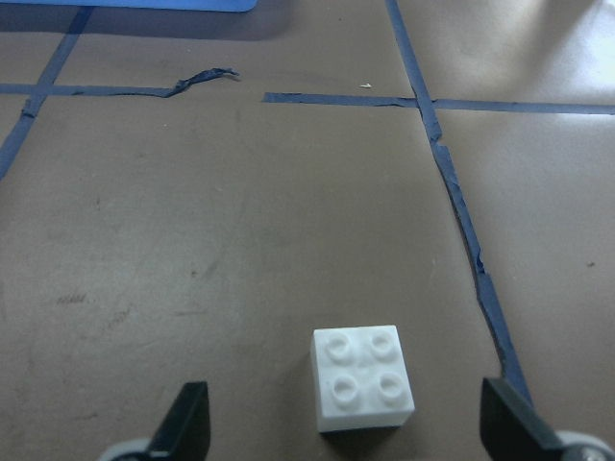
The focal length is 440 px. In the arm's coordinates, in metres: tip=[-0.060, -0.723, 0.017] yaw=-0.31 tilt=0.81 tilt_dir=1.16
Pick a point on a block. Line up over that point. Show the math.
Block: at (363, 379)
Spot straight below the gripper: (343, 394)
Error right in the image ≈ 0.006 m
Error up in the image ≈ 0.002 m
Image right, in the arm's axes = (cos(yaw), sin(yaw)) = (cos(-0.31), sin(-0.31)) = (0.952, -0.305)
Image up, in the arm's axes = (-sin(yaw), cos(yaw)) = (0.305, 0.952)
Move = error right * image right + error up * image up = 0.006 * (0.952, -0.305) + 0.002 * (0.305, 0.952) = (0.006, 0.000) m
New position = tip + move = (-0.060, -0.723) + (0.006, 0.000) = (-0.054, -0.723) m
Distance to move = sqrt(0.006^2 + 0.000^2) = 0.006 m
Lined up already (within 0.02 m)? 0.006 < 0.02, so yes
